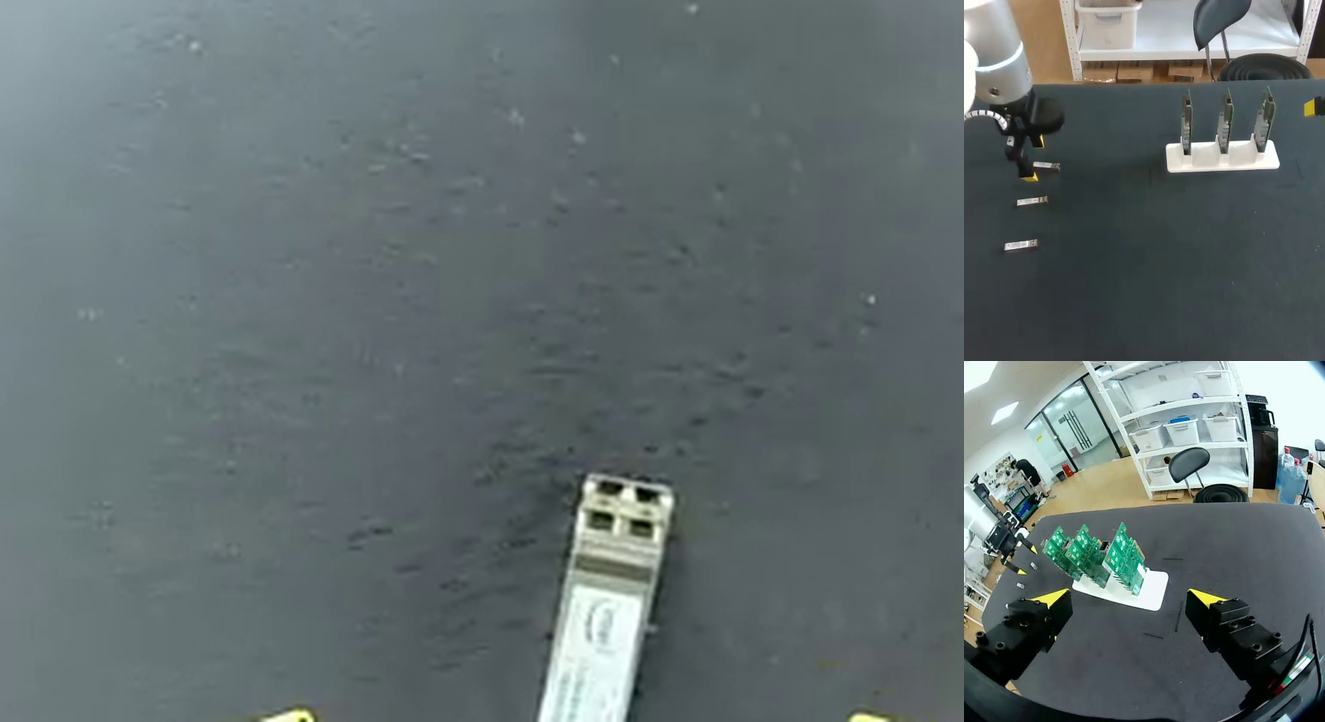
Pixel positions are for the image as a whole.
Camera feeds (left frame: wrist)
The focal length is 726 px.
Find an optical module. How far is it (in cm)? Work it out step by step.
Pixel: (603, 647)
Edges: (553, 639), (637, 655)
Size in pixels = √((637 - 553)² + (655 - 639)²) = 86 px
Real size ≈ 1.4 cm
Depth = focal length · real size / size in pixels = 726 · 1.4 / 86 = 11.8 cm
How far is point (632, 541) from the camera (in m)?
0.11
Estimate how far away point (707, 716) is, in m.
0.11
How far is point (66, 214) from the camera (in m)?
0.13
